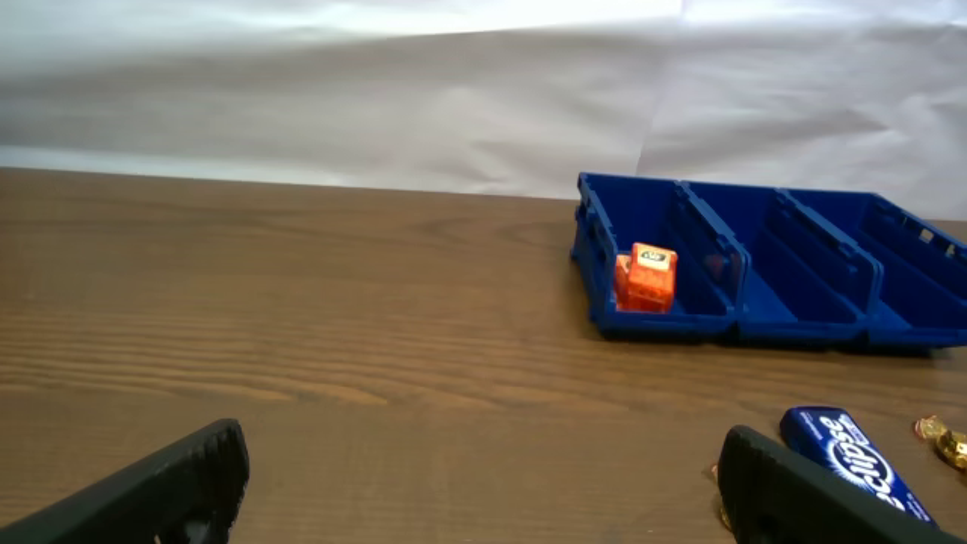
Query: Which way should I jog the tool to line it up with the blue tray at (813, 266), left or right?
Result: right
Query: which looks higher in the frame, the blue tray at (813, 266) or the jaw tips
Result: the blue tray at (813, 266)
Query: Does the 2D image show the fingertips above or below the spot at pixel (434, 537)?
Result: above
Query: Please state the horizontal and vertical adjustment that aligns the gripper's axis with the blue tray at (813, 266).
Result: right: 271 mm, then down: 107 mm
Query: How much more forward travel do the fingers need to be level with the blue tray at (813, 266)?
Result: 322 mm
